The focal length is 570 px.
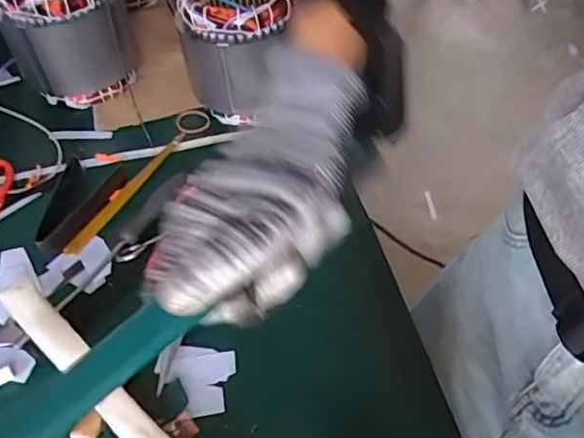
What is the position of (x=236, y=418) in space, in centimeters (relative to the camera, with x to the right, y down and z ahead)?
(-4.9, 17.8, 52.0)

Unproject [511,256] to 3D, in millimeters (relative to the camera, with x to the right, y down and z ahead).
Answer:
(169, 29, 434)

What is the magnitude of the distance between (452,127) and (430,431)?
1.410 m

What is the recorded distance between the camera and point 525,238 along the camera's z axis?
1.385 ft

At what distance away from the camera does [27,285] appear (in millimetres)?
560

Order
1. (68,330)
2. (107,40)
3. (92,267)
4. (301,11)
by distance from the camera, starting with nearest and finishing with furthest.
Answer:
(301,11), (68,330), (92,267), (107,40)

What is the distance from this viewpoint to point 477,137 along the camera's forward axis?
5.931ft

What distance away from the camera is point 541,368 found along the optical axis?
400 mm

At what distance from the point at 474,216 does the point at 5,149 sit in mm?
1232

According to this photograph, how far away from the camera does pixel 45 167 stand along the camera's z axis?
2.394 feet

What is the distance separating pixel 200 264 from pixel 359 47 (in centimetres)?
14.2

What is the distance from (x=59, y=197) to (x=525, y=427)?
539 mm

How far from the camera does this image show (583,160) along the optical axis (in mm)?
308

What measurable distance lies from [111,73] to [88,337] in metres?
0.391

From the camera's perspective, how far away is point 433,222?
1.581m

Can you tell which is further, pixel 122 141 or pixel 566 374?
pixel 122 141

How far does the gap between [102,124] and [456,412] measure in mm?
581

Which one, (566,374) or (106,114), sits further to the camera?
(106,114)

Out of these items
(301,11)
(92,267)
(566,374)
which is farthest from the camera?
(92,267)

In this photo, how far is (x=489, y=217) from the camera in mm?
1623

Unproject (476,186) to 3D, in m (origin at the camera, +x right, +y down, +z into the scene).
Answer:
(0.556, -0.098, 1.702)

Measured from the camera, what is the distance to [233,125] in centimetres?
74.8

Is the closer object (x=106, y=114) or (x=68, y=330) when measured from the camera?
(x=68, y=330)
